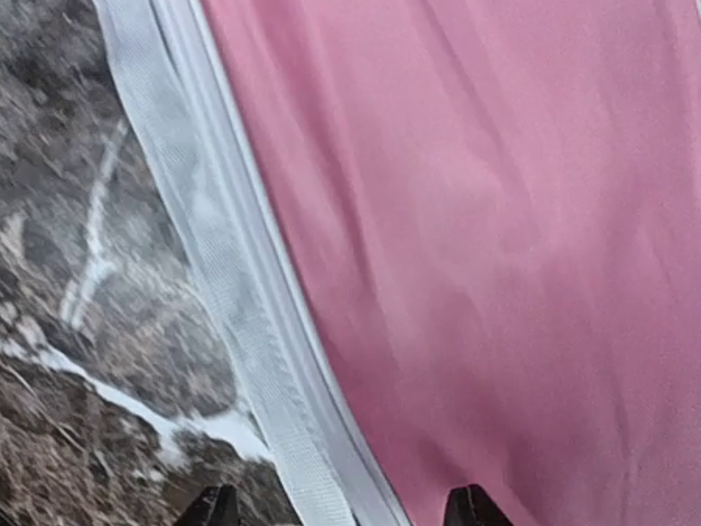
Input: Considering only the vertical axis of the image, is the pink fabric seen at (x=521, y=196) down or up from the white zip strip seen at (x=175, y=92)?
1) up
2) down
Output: 2
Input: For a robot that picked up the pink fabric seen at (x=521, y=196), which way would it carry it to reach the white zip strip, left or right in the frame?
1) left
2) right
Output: 1
